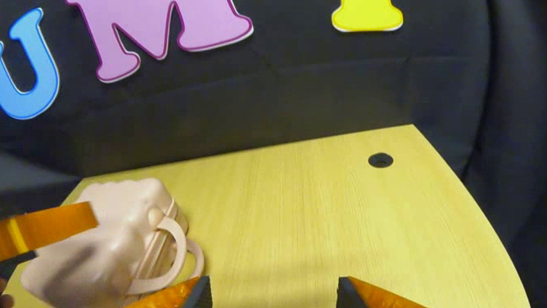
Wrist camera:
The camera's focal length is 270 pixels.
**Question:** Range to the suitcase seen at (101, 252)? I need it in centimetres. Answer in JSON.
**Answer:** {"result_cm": 26.8}

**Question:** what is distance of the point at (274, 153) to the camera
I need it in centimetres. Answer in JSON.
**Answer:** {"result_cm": 65.8}

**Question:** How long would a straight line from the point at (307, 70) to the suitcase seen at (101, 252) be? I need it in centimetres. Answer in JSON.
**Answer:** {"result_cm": 52.0}

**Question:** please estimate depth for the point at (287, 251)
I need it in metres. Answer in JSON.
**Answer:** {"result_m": 0.391}

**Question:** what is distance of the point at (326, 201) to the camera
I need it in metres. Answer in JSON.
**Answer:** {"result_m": 0.476}

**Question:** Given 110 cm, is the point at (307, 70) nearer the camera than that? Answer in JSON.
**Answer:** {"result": true}

